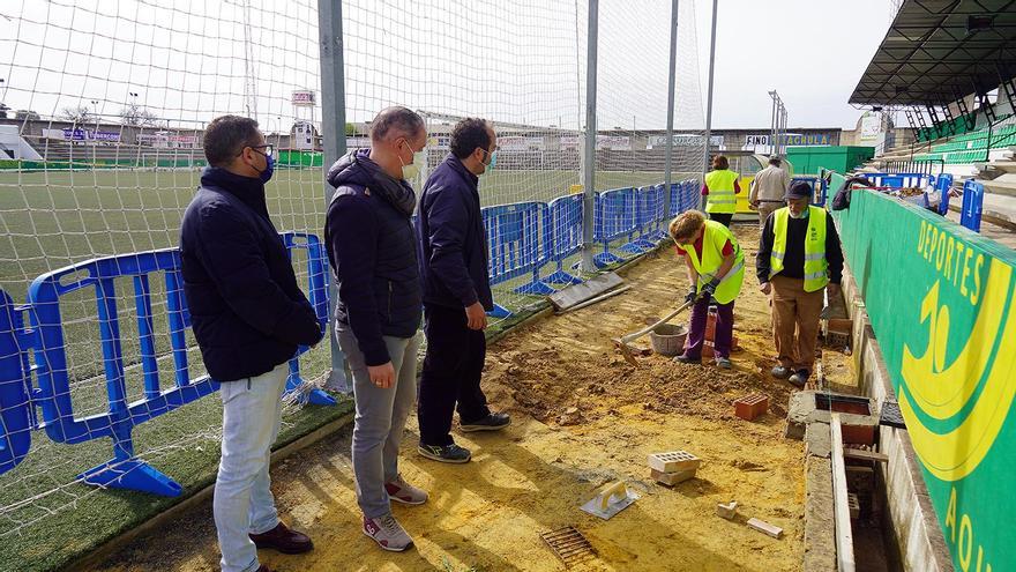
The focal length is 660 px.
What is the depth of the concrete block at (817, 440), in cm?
385.9
